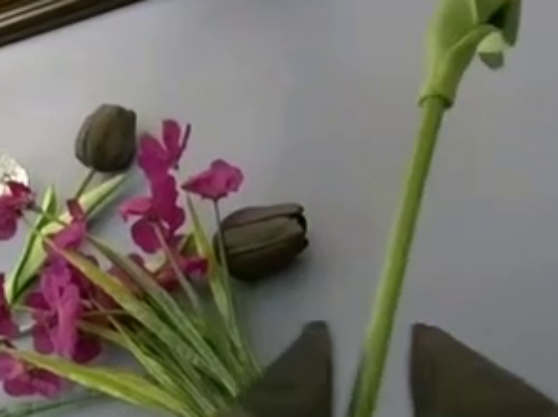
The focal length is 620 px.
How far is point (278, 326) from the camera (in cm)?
28.5
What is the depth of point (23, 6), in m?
0.54
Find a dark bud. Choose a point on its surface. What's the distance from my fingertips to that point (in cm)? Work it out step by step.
Where the fingertips would meet: at (373, 350), depth ~ 11.0 cm
Dark bud: at (262, 234), depth ~ 28.6 cm
Ahead = object depth - fingertip depth = 28.6 - 11.0 = 17.6 cm
Right of the fingertips ~ -3.5 cm
Down from the fingertips ~ -2.3 cm
Total distance = sqrt(ahead**2 + right**2 + down**2) = sqrt(17.6**2 + (-3.5)**2 + (-2.3)**2) = 18.1 cm
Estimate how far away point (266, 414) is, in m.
0.07
